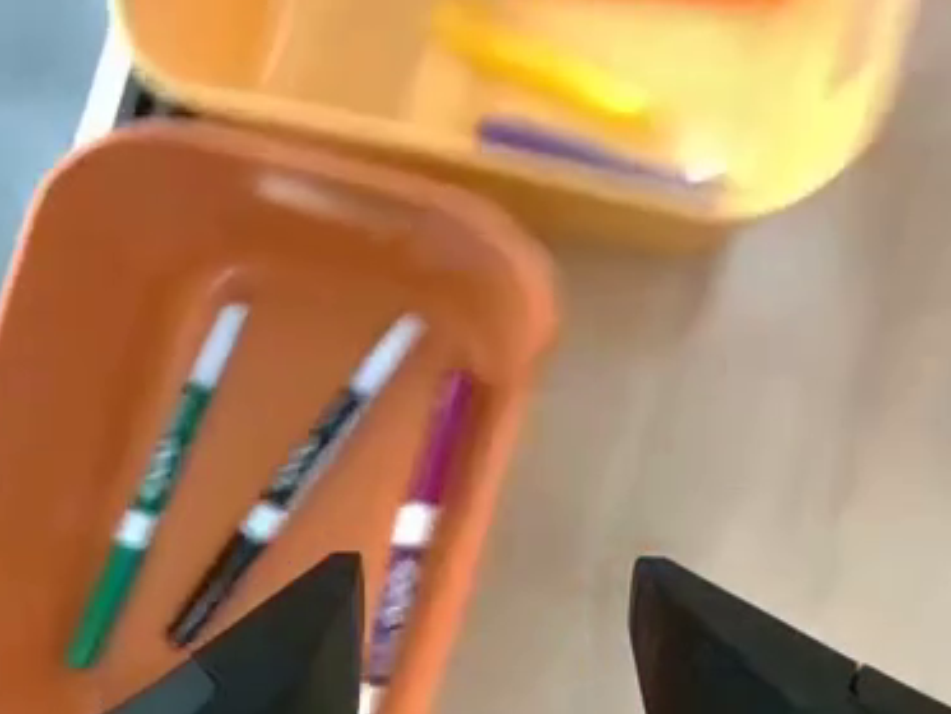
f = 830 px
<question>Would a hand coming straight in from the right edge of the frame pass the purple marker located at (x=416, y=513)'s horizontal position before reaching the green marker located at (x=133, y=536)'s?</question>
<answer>yes</answer>
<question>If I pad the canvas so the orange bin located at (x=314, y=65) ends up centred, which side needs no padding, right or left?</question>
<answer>right</answer>
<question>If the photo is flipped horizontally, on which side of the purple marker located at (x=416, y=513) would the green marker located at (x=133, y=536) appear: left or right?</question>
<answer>right</answer>
